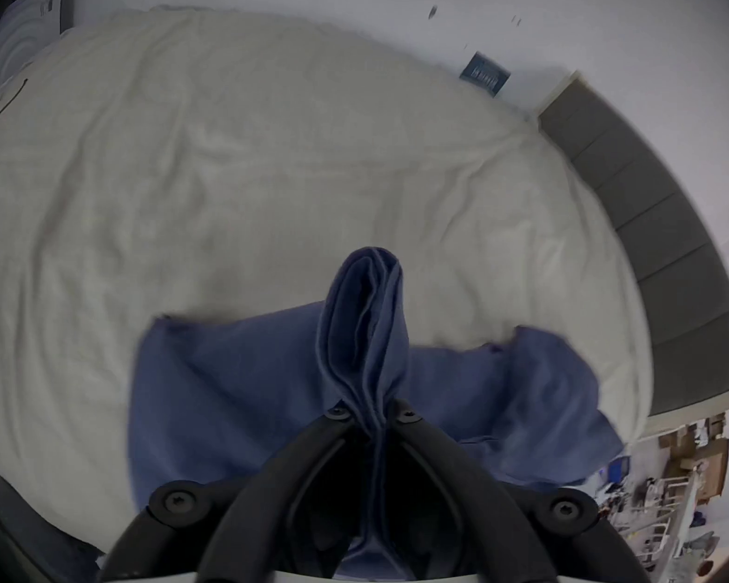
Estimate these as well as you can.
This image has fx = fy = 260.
Input: Pixel (245,345) vs pixel (319,200): is the first one farther from the camera? True or false?
Output: false
Input: If you measured straight from pixel (152,305) to pixel (567,115) with a ruler, what would you get in cm?
Output: 117.9
Input: Find the distance between pixel (245,345) and pixel (319,200). Report lengths in cm.
Output: 14.0
Input: Distance of pixel (374,221) from the lens in cm?
Output: 23.8
Input: pixel (578,263) or pixel (146,303) nearer to camera
Output: pixel (146,303)
Input: depth of pixel (152,305)
Report lengths in cm.
Output: 14.1
Input: what is distance between pixel (578,263) and pixel (146,303)
Report lengths in cm.
Output: 57.8
